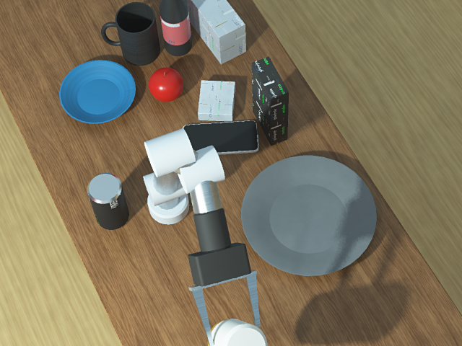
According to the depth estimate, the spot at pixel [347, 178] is 2.02 m from the camera.
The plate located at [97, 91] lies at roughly 2.15 m from the camera.
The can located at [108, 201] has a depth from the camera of 1.89 m.
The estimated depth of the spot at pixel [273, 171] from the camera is 2.03 m.
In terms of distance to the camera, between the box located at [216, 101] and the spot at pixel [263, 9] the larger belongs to the spot at pixel [263, 9].
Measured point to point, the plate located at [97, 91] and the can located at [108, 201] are 0.35 m apart.
